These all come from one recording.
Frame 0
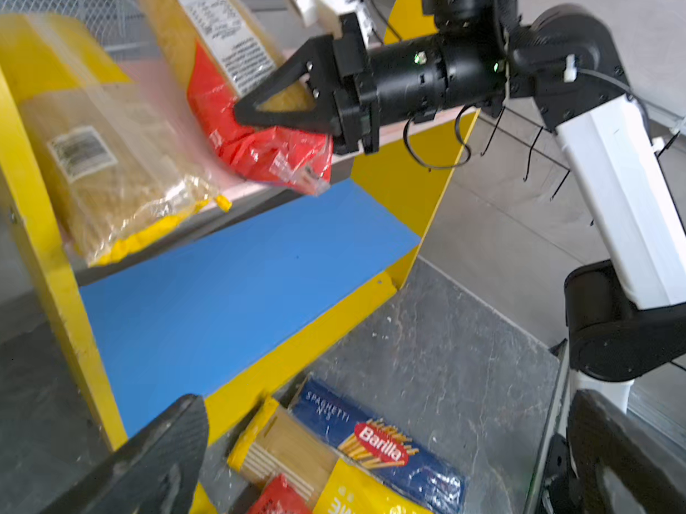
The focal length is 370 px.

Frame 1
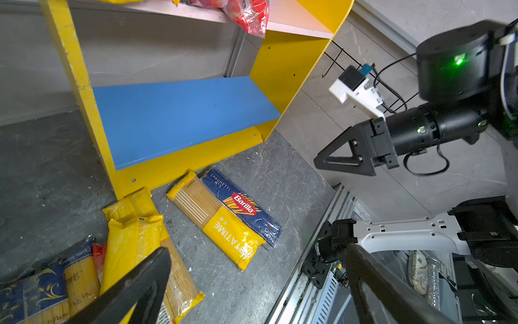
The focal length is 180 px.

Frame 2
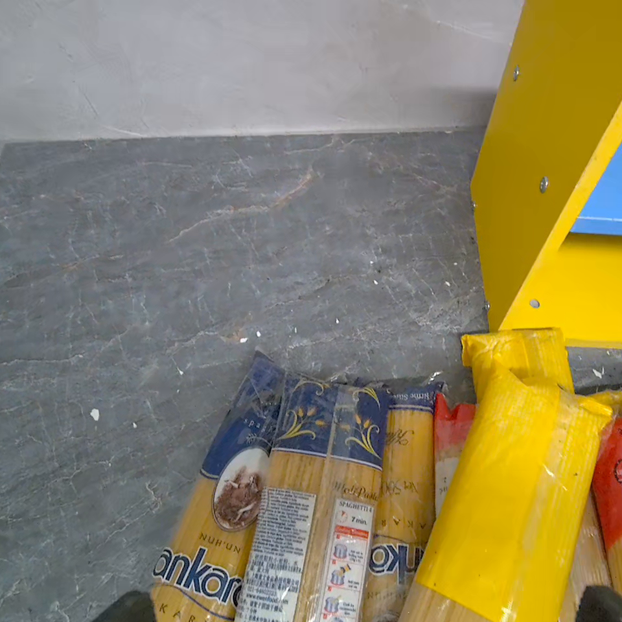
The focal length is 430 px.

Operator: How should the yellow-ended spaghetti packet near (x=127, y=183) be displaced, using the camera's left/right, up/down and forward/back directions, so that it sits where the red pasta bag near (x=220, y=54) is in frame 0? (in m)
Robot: 0.019 m right, then 0.091 m up, then 0.069 m forward
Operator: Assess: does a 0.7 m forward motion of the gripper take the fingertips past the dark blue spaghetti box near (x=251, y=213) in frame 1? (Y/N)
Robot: Y
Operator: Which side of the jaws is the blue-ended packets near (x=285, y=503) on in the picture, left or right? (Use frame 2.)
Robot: left
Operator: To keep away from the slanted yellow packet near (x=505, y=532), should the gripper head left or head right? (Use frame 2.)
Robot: left
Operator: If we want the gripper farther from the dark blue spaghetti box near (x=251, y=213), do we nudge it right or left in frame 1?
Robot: right
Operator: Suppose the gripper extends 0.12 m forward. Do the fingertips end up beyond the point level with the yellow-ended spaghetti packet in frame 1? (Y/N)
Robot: N
